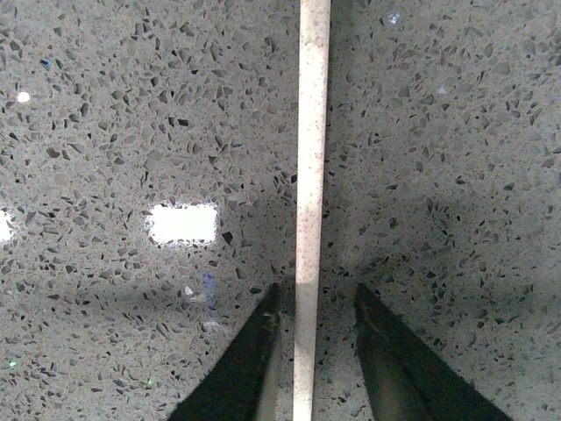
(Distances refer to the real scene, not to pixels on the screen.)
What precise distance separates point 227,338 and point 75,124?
0.072 meters

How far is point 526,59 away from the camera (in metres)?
0.084

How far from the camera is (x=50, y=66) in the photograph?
8.7 centimetres

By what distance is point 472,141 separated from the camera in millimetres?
89

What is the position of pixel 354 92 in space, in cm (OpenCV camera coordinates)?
(1.8, -3.0, 8.7)

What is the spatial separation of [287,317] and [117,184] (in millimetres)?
60

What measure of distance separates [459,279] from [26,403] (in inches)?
5.50

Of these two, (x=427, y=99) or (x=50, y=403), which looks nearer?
(x=427, y=99)

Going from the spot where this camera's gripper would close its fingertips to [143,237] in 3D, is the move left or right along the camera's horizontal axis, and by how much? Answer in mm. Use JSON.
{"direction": "left", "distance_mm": 46}

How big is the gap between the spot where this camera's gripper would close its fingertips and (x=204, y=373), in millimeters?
42

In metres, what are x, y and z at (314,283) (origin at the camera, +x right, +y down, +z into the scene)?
(0.009, 0.019, 0.094)

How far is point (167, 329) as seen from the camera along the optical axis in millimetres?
104

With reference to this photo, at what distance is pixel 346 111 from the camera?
8.8 centimetres

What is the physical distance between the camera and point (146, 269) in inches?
3.92

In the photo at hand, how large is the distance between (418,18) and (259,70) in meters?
0.040

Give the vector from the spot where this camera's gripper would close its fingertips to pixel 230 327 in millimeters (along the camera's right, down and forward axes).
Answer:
(-23, 11, 3)

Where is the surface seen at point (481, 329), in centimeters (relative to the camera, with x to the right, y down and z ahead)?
(5.9, 3.4, 10.2)

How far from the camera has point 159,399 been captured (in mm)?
110

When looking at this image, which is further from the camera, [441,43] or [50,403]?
[50,403]

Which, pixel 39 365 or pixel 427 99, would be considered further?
pixel 39 365

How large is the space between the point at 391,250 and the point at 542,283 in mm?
45

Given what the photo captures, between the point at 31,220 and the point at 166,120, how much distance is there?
0.159 feet

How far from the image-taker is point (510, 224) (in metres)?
0.094

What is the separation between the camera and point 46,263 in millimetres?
100

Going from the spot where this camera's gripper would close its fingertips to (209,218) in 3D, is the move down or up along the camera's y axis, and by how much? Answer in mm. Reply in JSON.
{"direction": "up", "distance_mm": 21}
